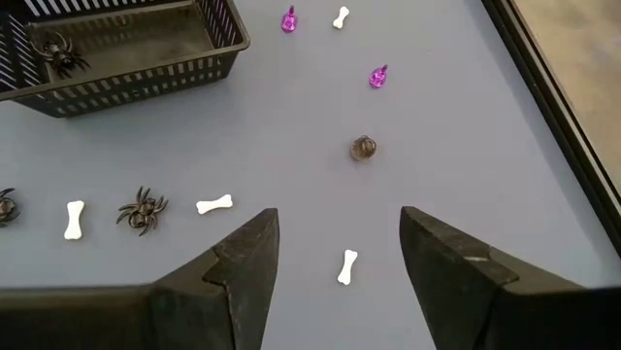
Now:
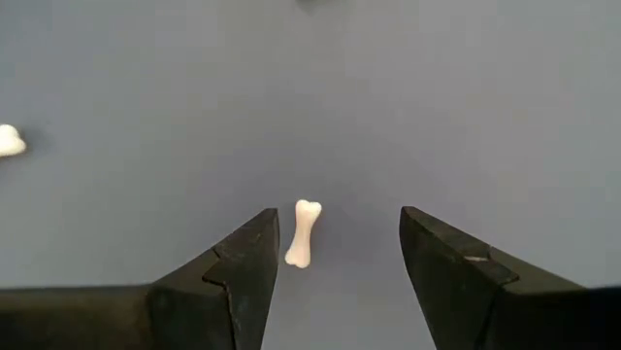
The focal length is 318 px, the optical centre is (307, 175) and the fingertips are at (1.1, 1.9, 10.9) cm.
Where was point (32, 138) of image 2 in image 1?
[235, 202]
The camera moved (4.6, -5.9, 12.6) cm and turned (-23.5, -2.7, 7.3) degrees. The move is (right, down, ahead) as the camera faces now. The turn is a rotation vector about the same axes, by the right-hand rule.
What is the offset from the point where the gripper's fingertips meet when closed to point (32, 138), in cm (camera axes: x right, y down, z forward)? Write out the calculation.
Match in image 1: (235, 202)
Lens distortion: small
Corrected for the turn = (235, 202) rotated by (23.5, 2.7, -7.3) degrees = (243, 77)
Disparity in x = 243 − 32 = 211 px
Pixels from centre = 243 − 307 = -64 px
Depth = (focal length × move right − pixels from centre × move ahead) / disparity = (318 × 4.6 − (-64) × 12.6) / 211 = (1462.8 − (-806.4)) / 211 = 2269.2 / 211 = 10.8 cm
Right of the camera ≈ -9.5 cm
Down from the camera ≈ -1.3 cm
Offset = (right, down, depth) − fingertips = (-9.5, -1.3, 10.8) − (1.1, 1.9, 10.9) = (-10.6, -3.2, -0.1) cm
Would the fingertips close on that exact spot? no
